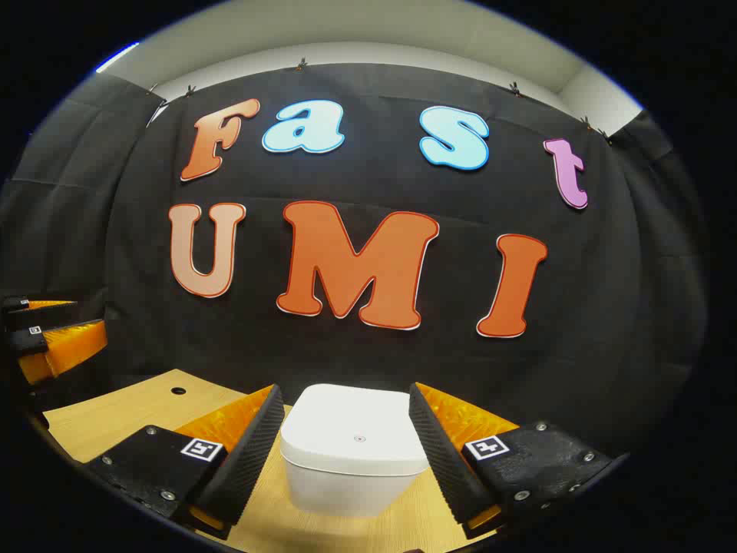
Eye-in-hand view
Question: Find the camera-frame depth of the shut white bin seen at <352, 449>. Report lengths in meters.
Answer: 0.20 meters

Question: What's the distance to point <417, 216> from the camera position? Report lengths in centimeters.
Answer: 51 centimeters

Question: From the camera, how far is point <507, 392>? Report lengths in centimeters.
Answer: 52 centimeters

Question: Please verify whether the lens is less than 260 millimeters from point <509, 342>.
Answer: nope

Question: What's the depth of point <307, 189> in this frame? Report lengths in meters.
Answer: 0.53 meters

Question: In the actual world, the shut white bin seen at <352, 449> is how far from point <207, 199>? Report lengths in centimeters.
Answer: 71 centimeters

